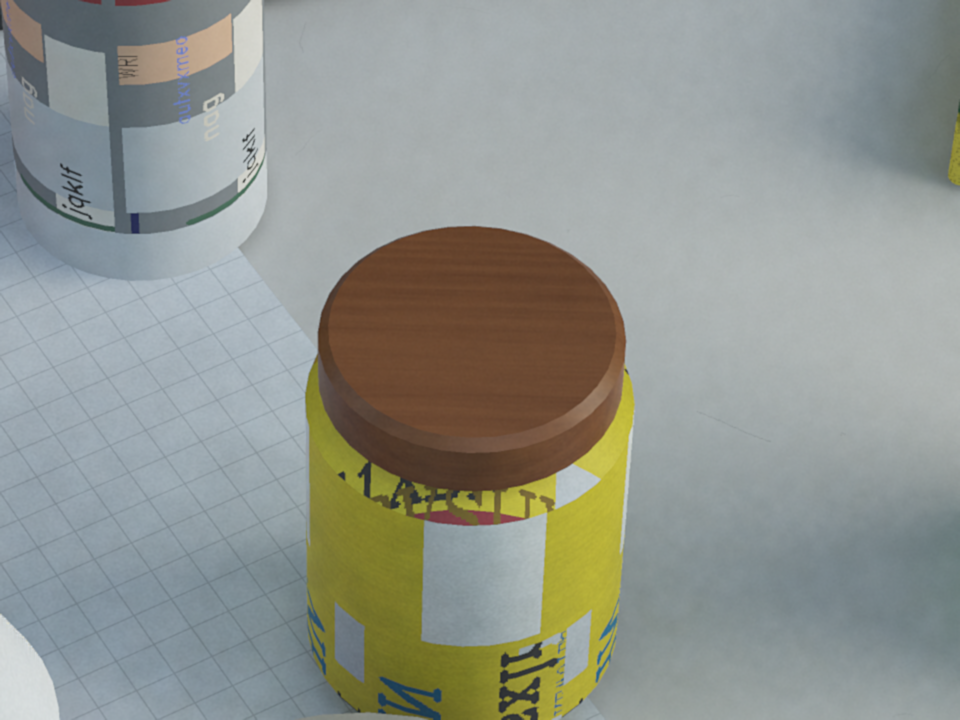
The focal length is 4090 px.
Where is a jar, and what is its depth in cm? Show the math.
Location: (467, 478)
Edges: (306, 473), (628, 473)
Apparent span = 628 − 306 = 322 px
True span ≈ 6.2 cm
Distance from the camera = focal length × true span / apparent span = 4090 × 6.2 / 322 = 78.8 cm
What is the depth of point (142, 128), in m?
0.876
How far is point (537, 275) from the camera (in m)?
0.785
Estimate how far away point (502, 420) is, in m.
0.760
